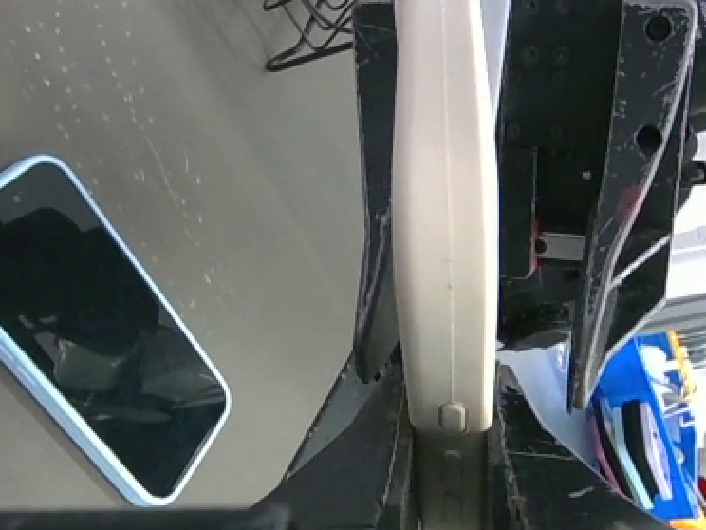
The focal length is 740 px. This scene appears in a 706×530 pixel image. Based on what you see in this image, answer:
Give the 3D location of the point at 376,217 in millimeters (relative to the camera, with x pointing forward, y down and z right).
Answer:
(233, -15, 8)

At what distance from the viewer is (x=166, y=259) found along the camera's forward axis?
390 mm

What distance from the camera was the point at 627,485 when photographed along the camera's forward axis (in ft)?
2.985

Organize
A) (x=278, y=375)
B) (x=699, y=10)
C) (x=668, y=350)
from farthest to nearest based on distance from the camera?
(x=668, y=350), (x=278, y=375), (x=699, y=10)

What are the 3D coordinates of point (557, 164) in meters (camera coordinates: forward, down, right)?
(0.256, -0.035, 0.072)

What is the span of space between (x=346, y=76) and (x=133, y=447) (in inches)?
14.27

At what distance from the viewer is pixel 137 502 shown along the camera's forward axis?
332 mm

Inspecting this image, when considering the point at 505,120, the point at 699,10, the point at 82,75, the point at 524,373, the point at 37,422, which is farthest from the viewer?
the point at 524,373

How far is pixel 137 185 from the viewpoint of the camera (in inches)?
15.10

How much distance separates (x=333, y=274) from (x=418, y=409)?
42.0 centimetres

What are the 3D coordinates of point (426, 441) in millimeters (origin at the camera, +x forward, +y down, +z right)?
(102, 25, 10)

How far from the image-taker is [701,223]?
0.402 meters

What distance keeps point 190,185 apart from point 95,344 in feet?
0.396

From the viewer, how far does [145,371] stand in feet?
1.136

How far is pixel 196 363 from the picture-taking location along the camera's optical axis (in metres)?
0.374

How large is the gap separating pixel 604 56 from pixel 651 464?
80.4 cm

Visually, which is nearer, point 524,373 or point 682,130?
point 682,130

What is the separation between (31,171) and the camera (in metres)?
0.320

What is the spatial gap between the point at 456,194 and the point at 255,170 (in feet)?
1.302

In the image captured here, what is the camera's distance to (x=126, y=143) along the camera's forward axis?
1.260 ft

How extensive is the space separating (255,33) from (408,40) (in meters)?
0.430

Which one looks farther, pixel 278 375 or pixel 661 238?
pixel 278 375

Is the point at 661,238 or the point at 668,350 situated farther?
the point at 668,350
